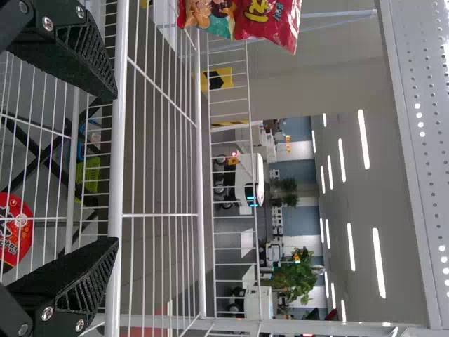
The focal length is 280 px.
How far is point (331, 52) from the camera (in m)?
1.522
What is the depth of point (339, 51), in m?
1.512
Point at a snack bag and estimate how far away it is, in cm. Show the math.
Position in the image: (212, 15)
Endpoints: (180, 15), (234, 19)
Span in the image = √((234 − 180)² + (19 − 15)²) = 54 px
True span ≈ 9.5 cm
Distance = focal length × true span / span in the image = 280 × 9.5 / 54 = 49.3 cm
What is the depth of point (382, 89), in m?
1.817
